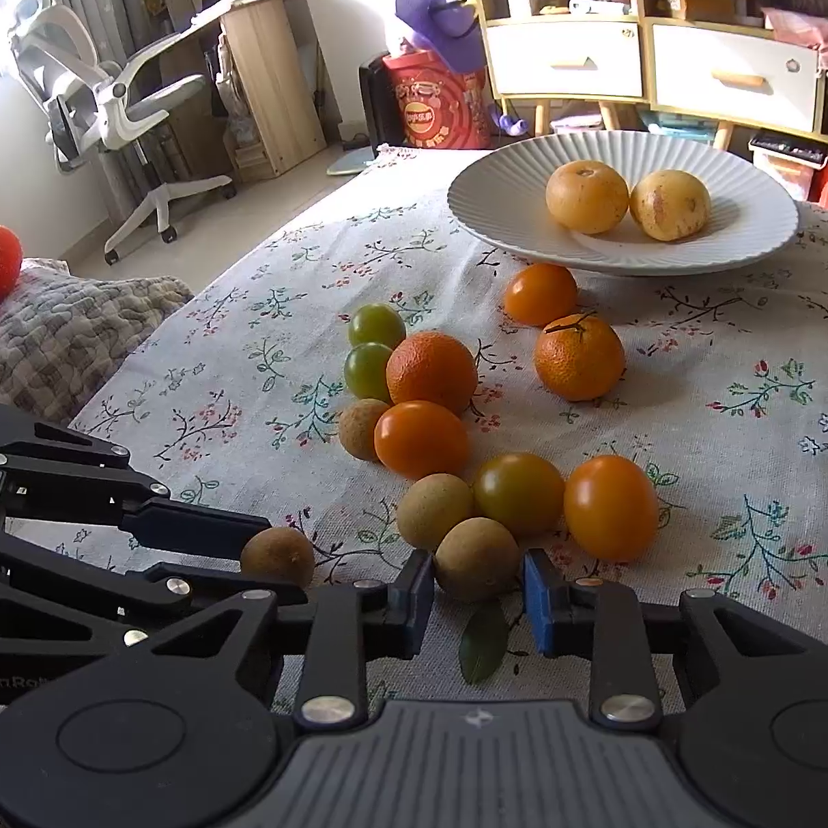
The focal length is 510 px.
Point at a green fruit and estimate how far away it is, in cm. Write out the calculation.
Location: (377, 323)
Endpoints: (349, 323), (405, 327)
Size in the image = sqrt((405 - 349)**2 + (327 - 323)**2) = 56 px
Physical size ~ 2.8 cm
Distance from the camera = focal length * physical size / size in the image = 510 * 2.8 / 56 = 25.5 cm
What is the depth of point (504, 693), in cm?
14.0
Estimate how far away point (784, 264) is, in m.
0.249
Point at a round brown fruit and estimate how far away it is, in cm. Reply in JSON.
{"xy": [585, 193], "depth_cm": 25.8}
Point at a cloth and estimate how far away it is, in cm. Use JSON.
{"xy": [820, 412], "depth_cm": 17.8}
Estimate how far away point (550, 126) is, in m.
1.093
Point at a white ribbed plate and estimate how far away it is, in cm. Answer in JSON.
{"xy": [498, 196], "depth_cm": 29.3}
